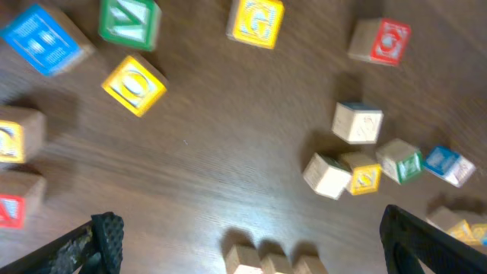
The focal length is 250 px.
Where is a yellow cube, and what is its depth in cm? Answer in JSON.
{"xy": [134, 84], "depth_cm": 17.0}
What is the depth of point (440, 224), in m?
0.333
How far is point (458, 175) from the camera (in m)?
0.284
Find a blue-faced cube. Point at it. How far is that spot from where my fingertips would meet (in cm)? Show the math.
Where the fingertips would meet: at (241, 225), depth: about 9.5 cm
Blue-faced cube: at (445, 163), depth: about 28.2 cm
Ahead = object depth - fingertip depth = 28.2 - 9.5 = 18.7 cm
Right of the fingertips: about 23.3 cm
Down from the fingertips: about -0.4 cm
Straight-line distance = sqrt(ahead^2 + right^2 + down^2) = sqrt(18.7^2 + 23.3^2 + (-0.4)^2) = 29.9 cm
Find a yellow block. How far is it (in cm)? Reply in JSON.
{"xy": [12, 151], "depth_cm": 17.0}
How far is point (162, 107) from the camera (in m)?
0.211
